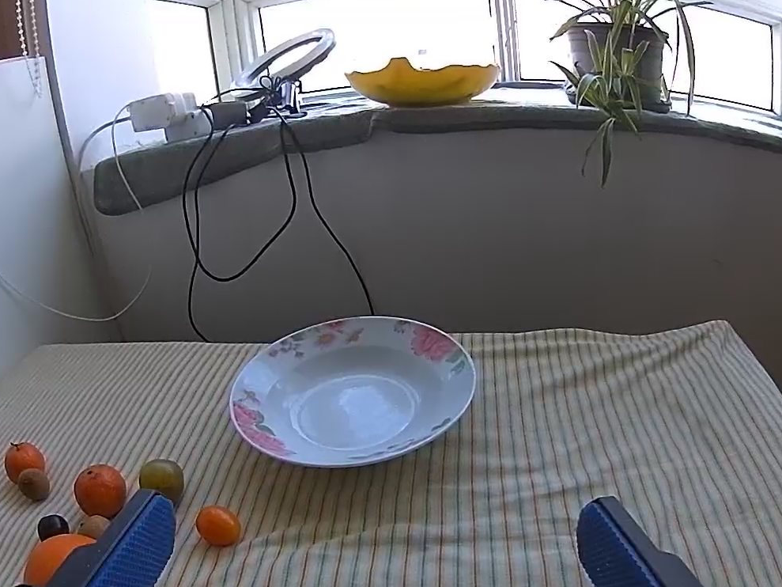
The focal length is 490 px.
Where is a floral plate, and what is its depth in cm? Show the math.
Pixel: (362, 389)
Edges: (230, 409), (475, 374)
Apparent size = sqrt((475 - 230)**2 + (409 - 374)**2) = 247 px
Real size ~ 17.3 cm
Depth = focal length * real size / apparent size = 490 * 17.3 / 247 = 34.3 cm
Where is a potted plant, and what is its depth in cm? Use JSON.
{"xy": [617, 43], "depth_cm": 38.0}
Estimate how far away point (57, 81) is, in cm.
50.5
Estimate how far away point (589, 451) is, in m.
0.296
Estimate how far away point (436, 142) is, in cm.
50.9
